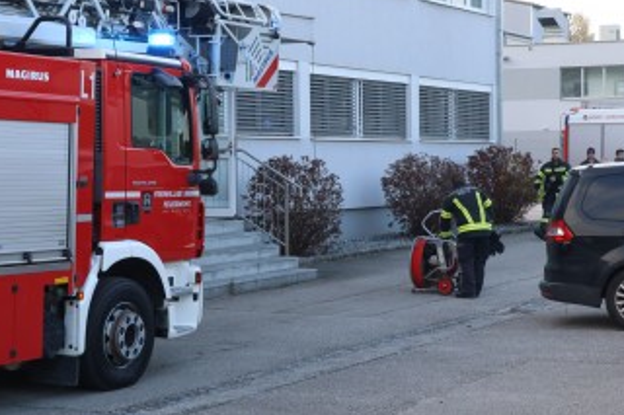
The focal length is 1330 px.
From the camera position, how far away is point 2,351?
9.49 meters

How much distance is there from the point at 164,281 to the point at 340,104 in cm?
1478

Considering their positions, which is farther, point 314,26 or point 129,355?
point 314,26

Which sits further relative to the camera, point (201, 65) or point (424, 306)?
point (424, 306)

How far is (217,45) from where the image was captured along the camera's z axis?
12.7 meters

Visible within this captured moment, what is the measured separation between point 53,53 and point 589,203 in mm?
6096

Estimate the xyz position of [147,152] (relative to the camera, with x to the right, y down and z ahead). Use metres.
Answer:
(-1.34, -0.44, 10.89)

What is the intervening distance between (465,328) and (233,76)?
12.3 feet

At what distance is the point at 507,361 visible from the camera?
39.1ft

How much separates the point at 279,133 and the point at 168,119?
12162 millimetres

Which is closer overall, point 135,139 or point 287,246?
point 135,139

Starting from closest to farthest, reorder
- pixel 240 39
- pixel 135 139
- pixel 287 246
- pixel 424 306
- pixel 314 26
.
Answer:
pixel 135 139
pixel 240 39
pixel 424 306
pixel 287 246
pixel 314 26

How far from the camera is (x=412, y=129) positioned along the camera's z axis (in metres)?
28.2

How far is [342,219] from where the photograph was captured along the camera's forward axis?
2523 centimetres

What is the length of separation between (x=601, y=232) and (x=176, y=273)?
4.77 meters

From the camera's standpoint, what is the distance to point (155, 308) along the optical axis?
36.9 feet

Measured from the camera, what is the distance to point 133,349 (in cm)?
1088

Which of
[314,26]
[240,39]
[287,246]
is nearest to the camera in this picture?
[240,39]

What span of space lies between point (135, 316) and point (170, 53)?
229 centimetres

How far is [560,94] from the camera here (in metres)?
62.8

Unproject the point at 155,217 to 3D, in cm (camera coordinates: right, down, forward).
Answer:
(-128, 8, 1100)

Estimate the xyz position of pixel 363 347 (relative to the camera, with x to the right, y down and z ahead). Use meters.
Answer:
(0.50, 1.36, 12.97)

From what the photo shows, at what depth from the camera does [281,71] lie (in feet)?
76.9
